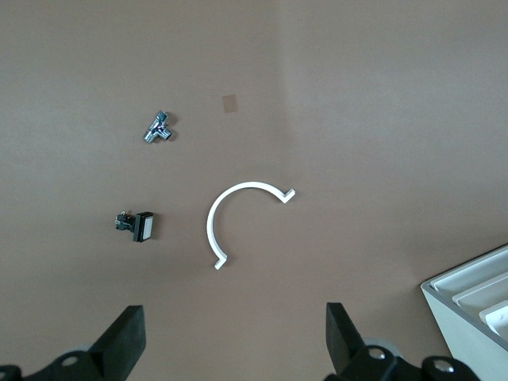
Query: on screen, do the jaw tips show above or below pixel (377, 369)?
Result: above
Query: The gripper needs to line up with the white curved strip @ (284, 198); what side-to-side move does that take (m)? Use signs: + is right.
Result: 0.059
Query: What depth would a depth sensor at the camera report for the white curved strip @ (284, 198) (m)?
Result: 0.542
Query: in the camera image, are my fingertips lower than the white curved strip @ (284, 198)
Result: yes
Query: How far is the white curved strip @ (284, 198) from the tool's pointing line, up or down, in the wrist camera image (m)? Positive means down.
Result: -0.022
